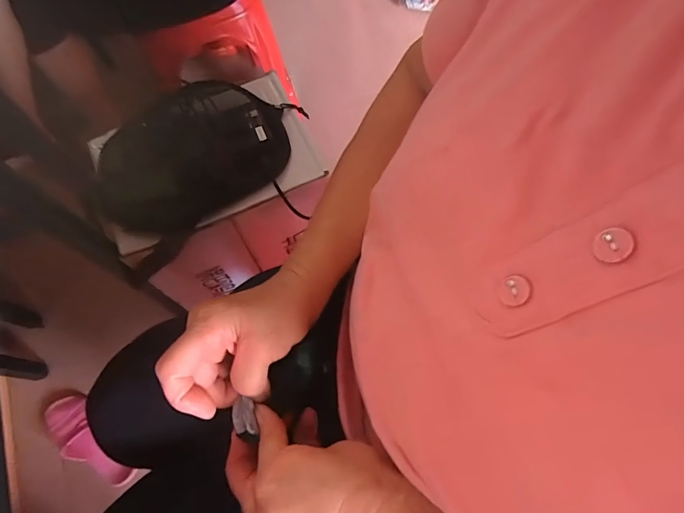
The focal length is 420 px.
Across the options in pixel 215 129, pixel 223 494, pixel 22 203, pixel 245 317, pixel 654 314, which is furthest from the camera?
pixel 215 129

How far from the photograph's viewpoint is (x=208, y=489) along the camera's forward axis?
42.9 centimetres

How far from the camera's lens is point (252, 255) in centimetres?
72.3

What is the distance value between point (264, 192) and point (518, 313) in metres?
0.50

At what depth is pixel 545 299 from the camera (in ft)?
0.53

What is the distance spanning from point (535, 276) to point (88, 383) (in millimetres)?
1129

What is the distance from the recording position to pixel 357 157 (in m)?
0.36

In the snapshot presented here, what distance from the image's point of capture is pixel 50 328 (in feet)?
3.29

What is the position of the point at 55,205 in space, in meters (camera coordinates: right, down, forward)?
(-0.378, -0.068, 0.547)

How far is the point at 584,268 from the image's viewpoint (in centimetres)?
15.3

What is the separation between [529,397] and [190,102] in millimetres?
633

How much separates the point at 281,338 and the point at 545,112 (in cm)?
21.6

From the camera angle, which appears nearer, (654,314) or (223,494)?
(654,314)

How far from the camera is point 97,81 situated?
3.089ft

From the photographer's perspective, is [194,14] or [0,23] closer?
[0,23]

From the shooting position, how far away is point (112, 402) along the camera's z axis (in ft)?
1.42

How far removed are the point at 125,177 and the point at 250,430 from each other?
1.495 feet

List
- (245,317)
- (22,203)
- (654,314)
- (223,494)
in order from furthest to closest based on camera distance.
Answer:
(22,203), (223,494), (245,317), (654,314)

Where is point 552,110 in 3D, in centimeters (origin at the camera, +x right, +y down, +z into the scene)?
(8.3, -5.8, 16.5)

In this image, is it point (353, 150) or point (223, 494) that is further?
point (223, 494)

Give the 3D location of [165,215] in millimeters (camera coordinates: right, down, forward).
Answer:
(-257, -60, 605)

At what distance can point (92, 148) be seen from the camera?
64.2 centimetres

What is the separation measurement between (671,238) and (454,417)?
0.12m
